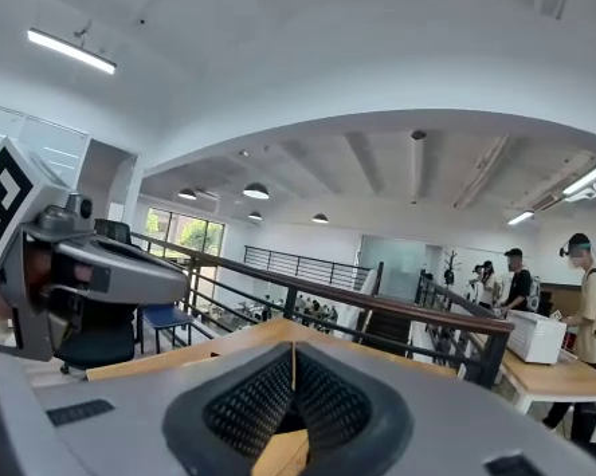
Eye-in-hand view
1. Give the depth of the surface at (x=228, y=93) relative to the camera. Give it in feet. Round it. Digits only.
7
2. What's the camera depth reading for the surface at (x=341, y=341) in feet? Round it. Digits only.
3
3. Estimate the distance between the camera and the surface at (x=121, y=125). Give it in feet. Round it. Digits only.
8
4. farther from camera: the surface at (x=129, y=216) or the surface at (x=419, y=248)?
surface at (x=419, y=248)
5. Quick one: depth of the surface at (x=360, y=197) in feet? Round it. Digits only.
22
